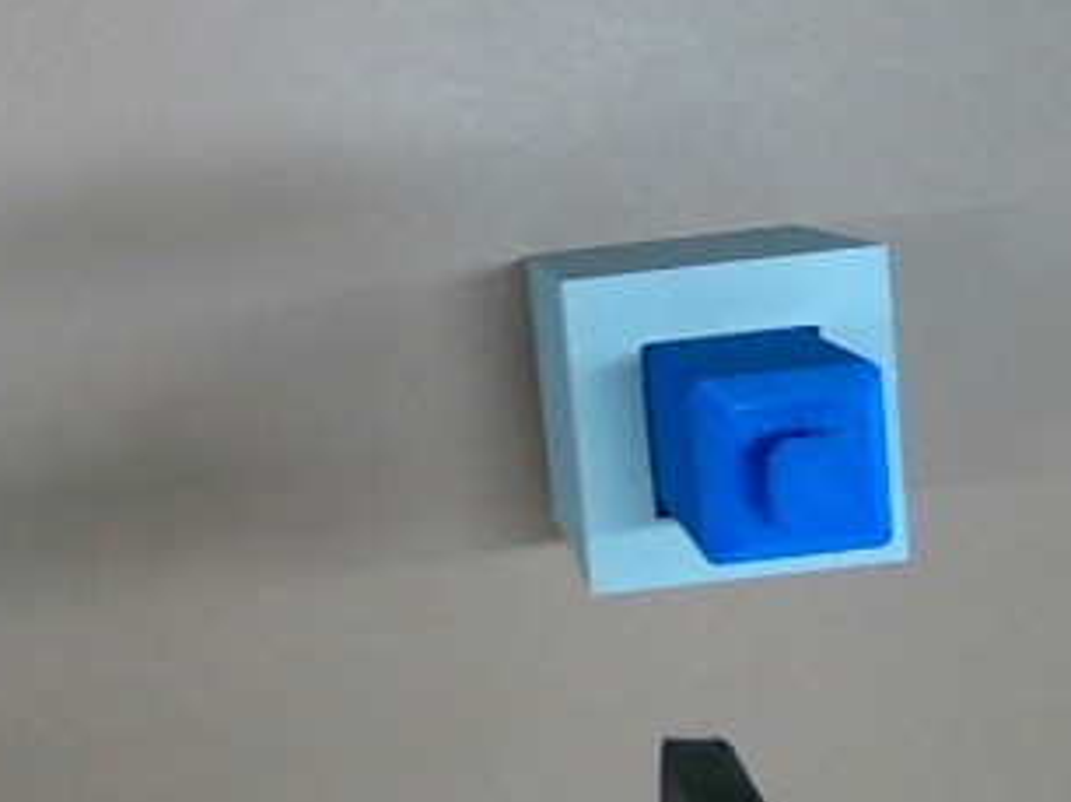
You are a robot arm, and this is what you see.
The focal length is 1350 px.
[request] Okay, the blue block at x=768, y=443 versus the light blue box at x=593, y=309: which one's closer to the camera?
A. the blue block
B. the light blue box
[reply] A
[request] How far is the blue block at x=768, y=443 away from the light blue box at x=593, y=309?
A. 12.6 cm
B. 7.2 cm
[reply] B
